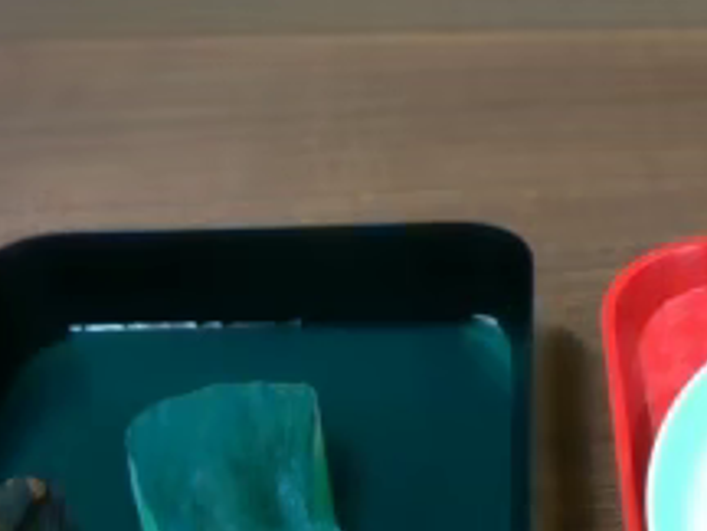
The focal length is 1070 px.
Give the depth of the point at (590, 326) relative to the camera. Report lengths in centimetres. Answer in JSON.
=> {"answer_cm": 38.1}
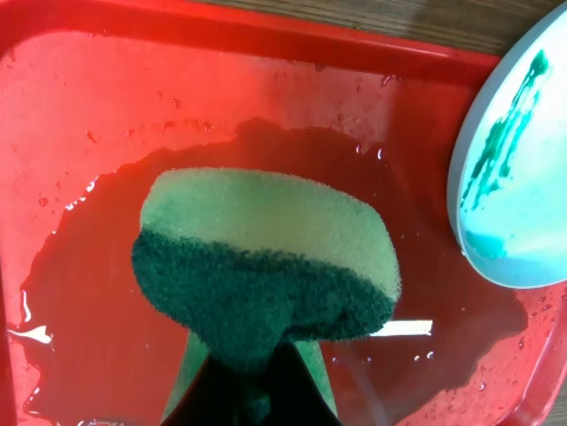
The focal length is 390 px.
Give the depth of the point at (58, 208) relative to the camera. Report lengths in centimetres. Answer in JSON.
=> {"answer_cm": 16.4}
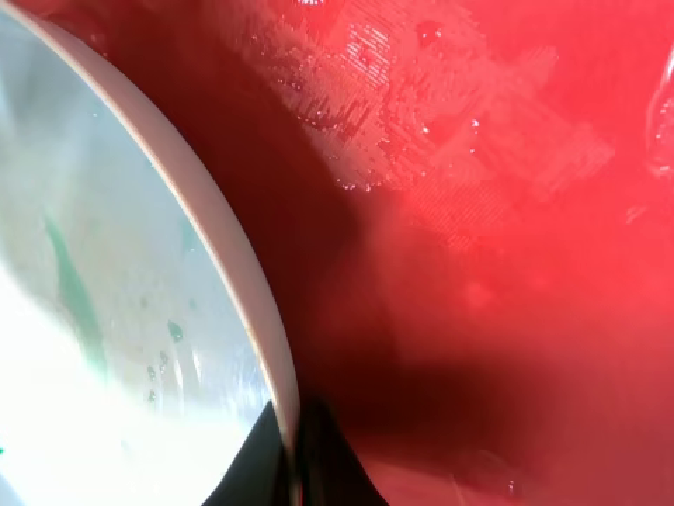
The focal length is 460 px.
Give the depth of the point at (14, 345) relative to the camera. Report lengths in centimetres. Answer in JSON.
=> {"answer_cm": 13.8}
